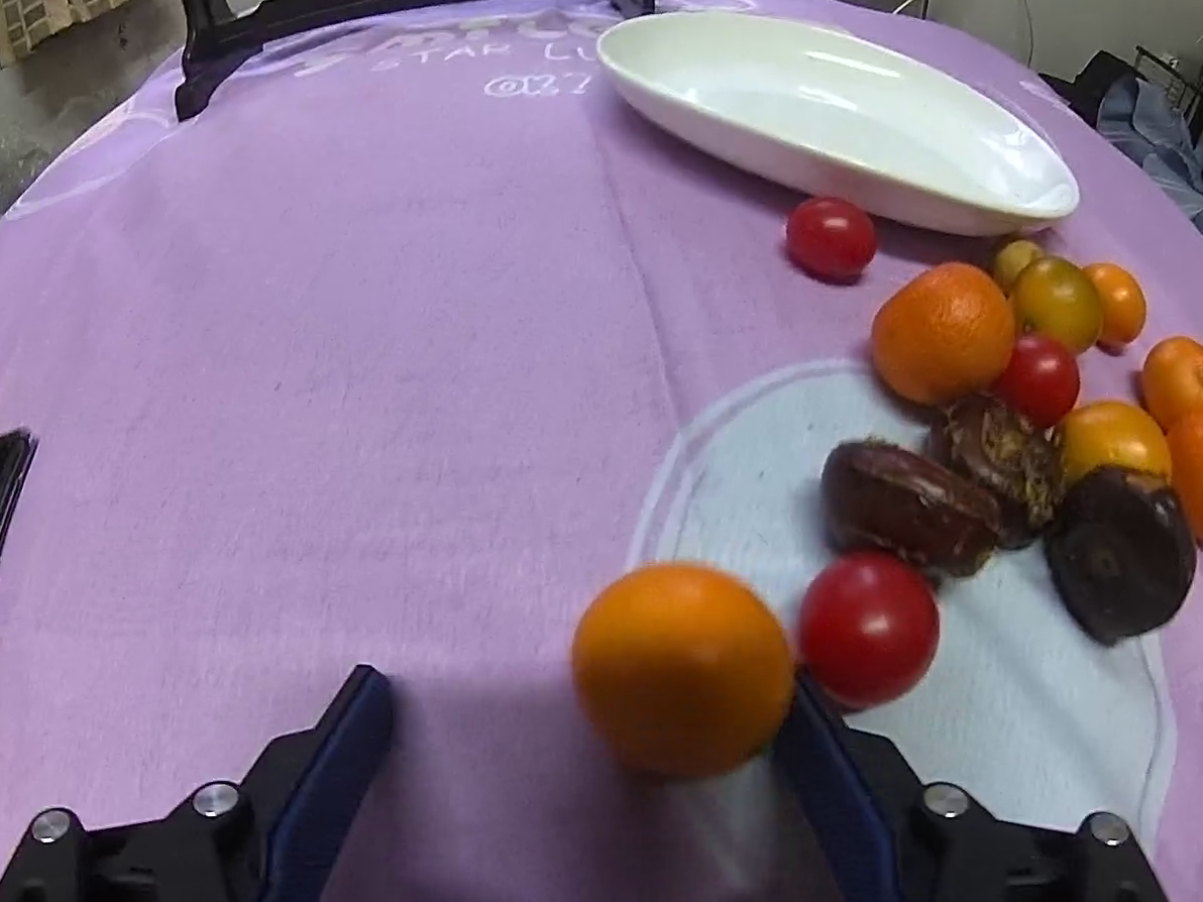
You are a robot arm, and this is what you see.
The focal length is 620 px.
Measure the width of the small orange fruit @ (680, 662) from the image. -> 3.4 cm.
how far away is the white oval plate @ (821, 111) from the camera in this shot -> 26.3 cm.
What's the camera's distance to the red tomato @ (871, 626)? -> 10.2 cm.
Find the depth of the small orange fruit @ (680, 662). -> 9.0 cm.
